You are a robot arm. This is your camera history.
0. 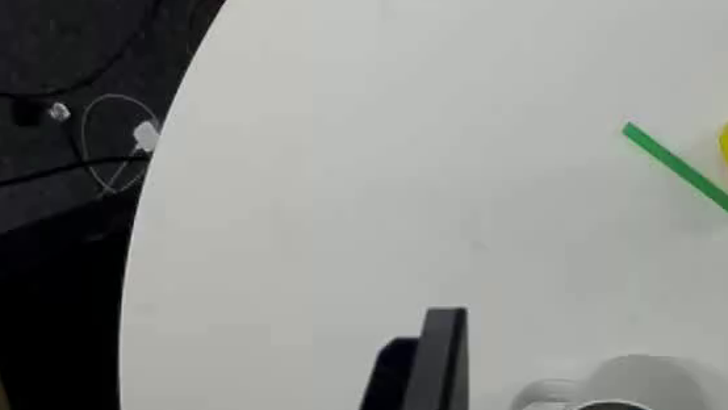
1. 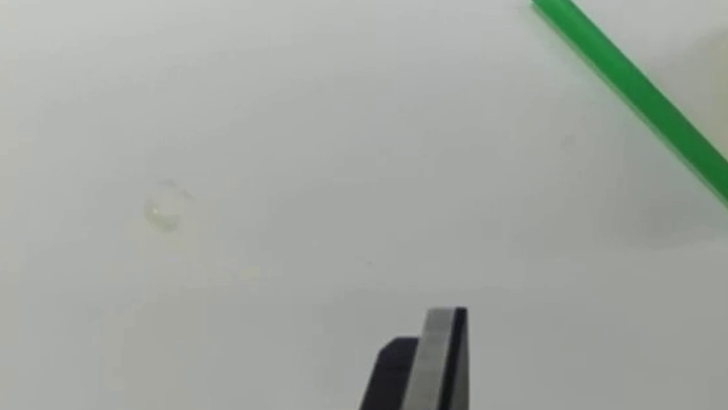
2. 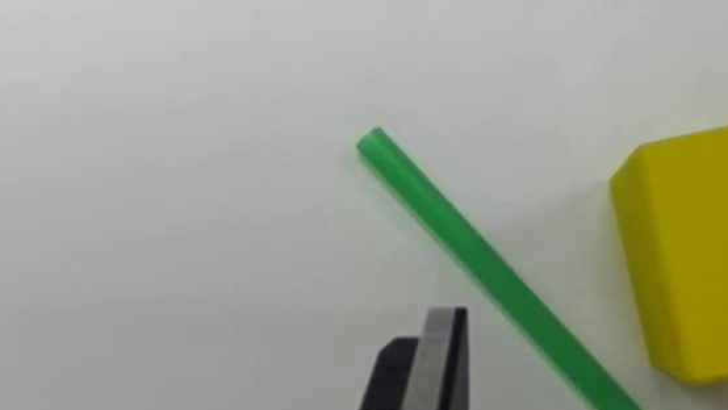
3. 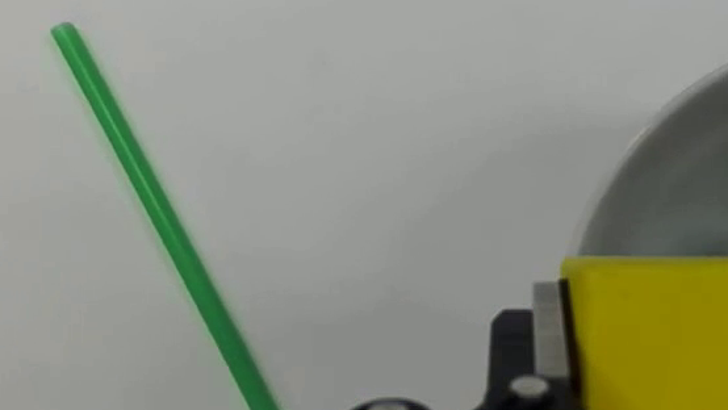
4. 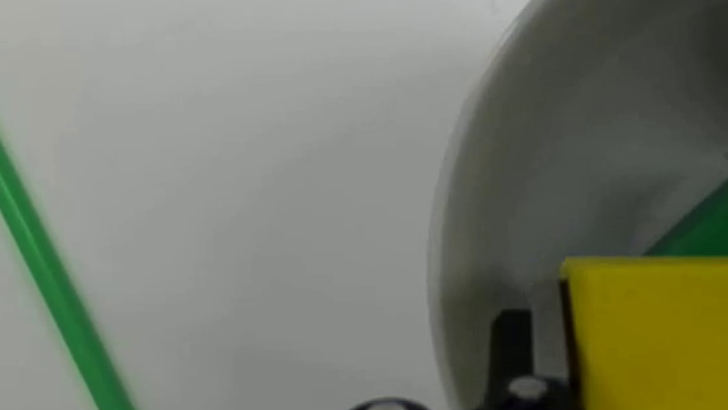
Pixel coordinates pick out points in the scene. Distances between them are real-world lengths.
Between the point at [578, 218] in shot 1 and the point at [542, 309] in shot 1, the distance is 29 mm.
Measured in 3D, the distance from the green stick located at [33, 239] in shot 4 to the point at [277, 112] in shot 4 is 77 mm.
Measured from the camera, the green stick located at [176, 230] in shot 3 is 347 mm away.
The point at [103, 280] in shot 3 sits 357 mm from the camera.
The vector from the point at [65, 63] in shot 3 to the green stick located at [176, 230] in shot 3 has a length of 69 mm.
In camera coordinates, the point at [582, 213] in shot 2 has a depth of 238 mm.
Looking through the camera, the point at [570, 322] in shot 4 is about 147 mm away.
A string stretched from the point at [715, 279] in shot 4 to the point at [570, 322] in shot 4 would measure 24 mm.
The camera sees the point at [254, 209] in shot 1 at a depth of 303 mm.
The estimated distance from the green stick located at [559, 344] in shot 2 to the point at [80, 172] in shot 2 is 127 mm.
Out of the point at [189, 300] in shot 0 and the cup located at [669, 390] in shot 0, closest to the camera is the cup located at [669, 390] in shot 0.
